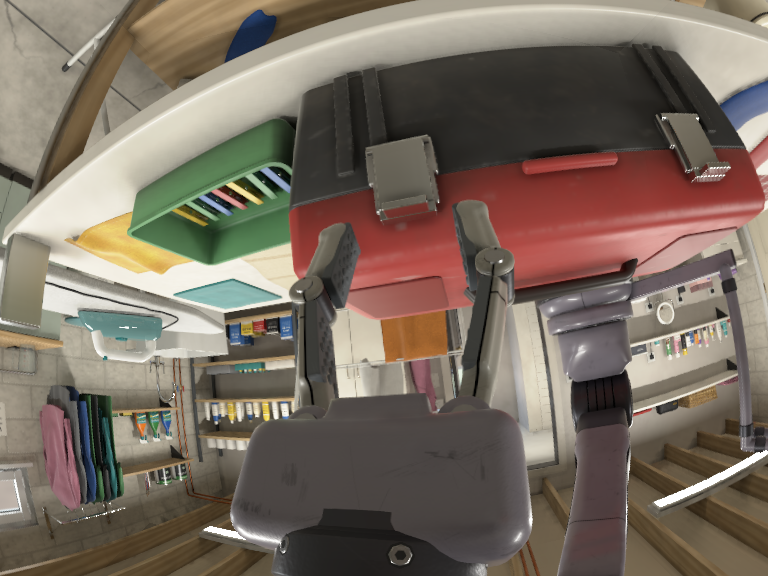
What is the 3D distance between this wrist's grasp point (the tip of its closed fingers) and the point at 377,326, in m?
2.47

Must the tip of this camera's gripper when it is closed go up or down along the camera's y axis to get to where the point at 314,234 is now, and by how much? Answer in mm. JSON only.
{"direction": "up", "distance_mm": 21}

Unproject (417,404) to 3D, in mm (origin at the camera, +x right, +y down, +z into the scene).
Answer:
(6, 22, 63)

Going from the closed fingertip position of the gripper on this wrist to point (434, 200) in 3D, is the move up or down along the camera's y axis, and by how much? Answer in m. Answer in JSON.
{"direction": "up", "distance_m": 0.037}

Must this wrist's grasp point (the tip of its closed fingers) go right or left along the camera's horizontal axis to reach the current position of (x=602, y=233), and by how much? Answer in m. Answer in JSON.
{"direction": "right", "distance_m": 0.132}

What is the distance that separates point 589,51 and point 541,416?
4537 millimetres

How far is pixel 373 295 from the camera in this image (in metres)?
0.27

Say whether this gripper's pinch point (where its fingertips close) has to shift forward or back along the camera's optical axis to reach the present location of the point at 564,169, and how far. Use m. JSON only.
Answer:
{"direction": "forward", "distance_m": 0.065}

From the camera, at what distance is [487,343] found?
7.7 cm

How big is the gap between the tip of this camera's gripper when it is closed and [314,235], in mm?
111

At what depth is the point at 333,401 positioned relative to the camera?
6.9 centimetres

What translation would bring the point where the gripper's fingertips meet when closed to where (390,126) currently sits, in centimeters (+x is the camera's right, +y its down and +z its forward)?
(-0.2, -10.2, 10.3)

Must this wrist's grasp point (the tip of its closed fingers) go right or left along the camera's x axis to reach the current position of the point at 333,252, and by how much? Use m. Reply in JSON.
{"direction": "left", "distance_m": 0.025}

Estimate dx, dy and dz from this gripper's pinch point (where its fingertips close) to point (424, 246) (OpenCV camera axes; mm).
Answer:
(17, -10, 79)

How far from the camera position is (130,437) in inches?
82.81

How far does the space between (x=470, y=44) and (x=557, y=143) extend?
11.8 cm

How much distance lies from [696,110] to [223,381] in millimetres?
3785

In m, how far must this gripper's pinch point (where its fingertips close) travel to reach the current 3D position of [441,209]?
0.09

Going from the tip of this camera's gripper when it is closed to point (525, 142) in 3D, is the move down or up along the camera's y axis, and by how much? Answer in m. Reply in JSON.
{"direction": "up", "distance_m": 0.082}

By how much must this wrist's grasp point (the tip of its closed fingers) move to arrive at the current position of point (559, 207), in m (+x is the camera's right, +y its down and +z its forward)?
(0.101, -0.035, 0.063)
